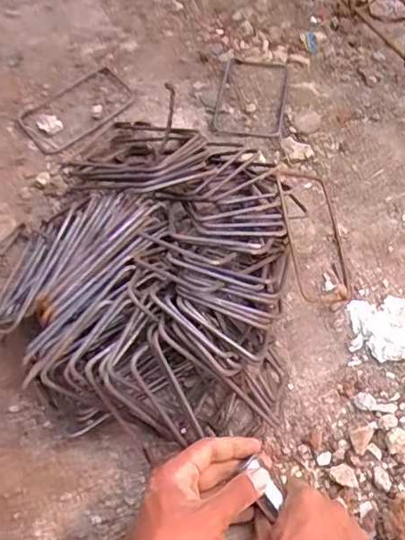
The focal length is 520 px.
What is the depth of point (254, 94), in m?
0.727
